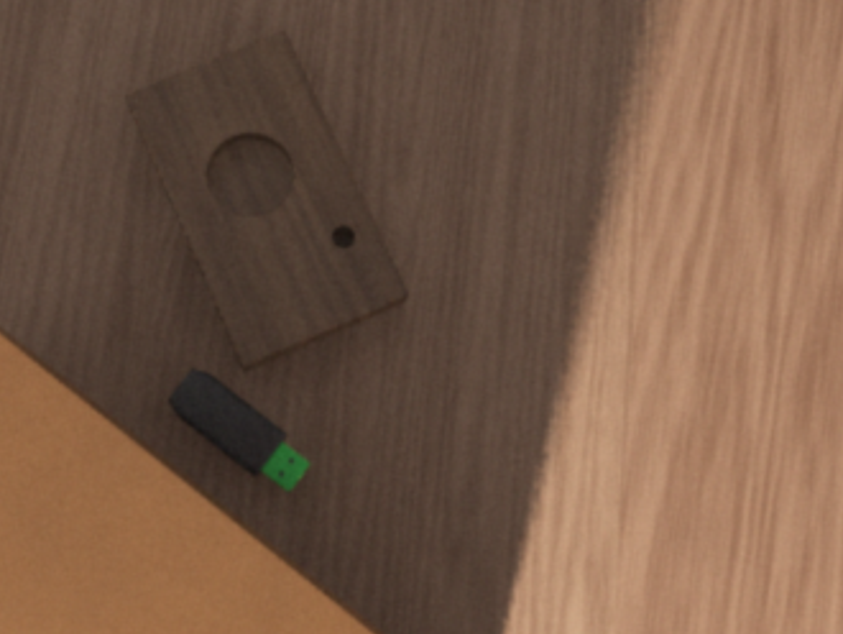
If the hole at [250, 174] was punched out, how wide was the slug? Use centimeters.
3.1 cm
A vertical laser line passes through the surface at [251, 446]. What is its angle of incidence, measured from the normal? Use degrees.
1°
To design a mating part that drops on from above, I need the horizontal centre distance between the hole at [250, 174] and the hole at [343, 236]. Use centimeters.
3.9 cm
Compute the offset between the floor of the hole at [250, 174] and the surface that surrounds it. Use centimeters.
0.9 cm
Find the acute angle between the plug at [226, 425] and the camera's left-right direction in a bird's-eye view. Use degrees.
37°
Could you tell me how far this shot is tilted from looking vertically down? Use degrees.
11°
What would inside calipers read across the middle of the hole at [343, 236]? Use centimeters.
0.8 cm
